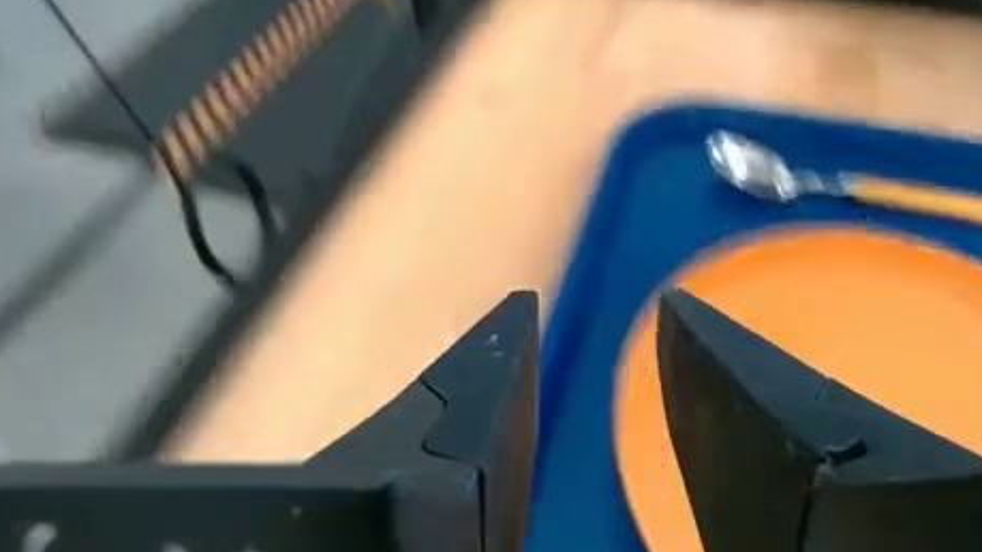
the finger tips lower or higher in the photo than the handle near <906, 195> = lower
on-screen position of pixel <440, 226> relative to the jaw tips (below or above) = above
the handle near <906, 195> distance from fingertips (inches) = 17
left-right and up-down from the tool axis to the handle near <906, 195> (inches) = right by 9, then down by 4
